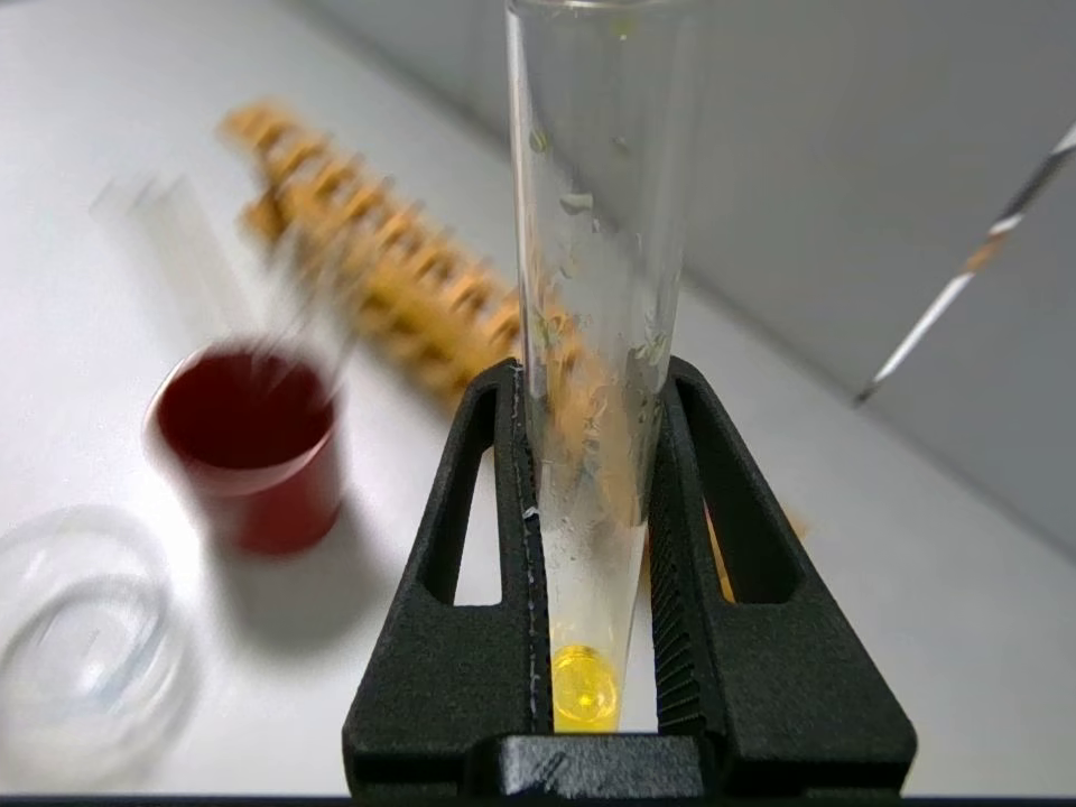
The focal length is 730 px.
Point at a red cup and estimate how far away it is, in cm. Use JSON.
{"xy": [242, 413], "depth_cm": 35.8}
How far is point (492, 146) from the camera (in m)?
0.623
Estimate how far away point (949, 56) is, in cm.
34.8
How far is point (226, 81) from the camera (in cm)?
63.1
